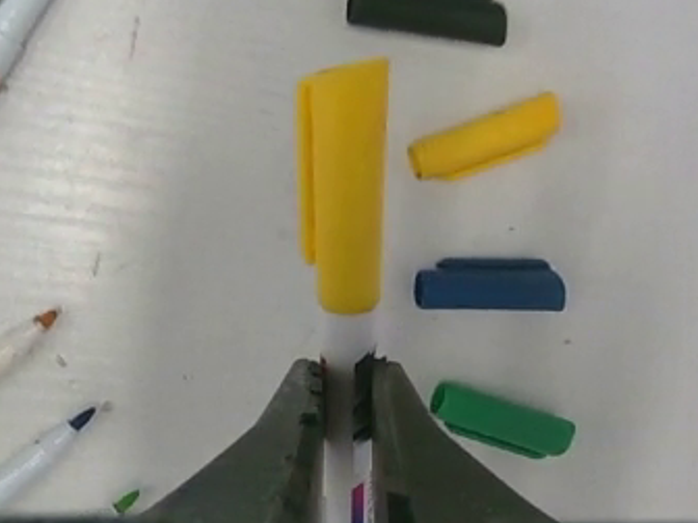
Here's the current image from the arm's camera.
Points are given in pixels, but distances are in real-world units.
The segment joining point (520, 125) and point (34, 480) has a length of 159 mm.
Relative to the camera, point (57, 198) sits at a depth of 205 mm.
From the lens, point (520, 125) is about 218 mm away.
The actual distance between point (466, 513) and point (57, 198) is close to 157 mm.
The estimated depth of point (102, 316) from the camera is 211 mm.
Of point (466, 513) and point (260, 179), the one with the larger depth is point (260, 179).
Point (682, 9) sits 233 mm from the camera.
